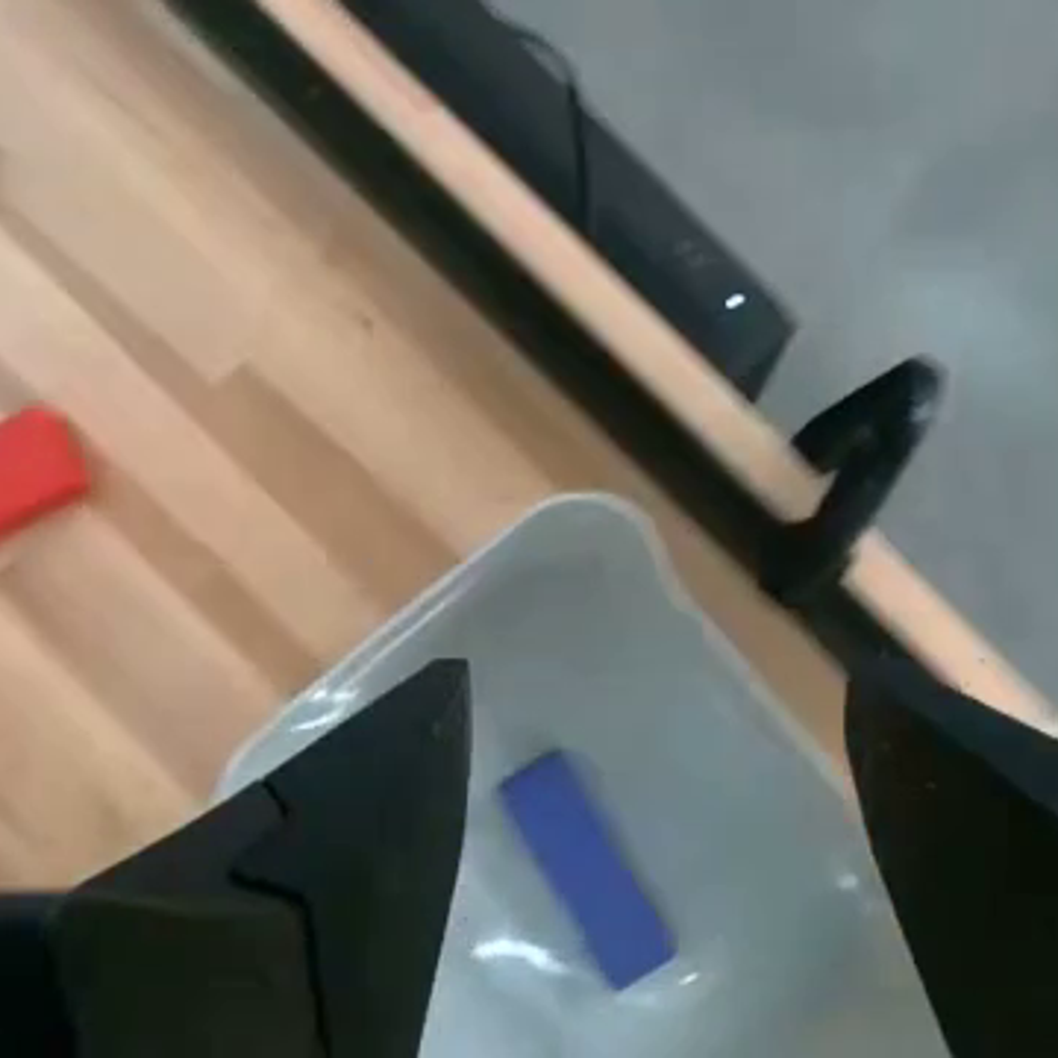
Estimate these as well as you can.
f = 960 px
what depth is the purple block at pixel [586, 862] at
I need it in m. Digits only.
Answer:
0.313
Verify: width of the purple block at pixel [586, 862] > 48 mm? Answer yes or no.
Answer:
no
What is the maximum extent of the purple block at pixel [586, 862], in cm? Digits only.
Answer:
7.8
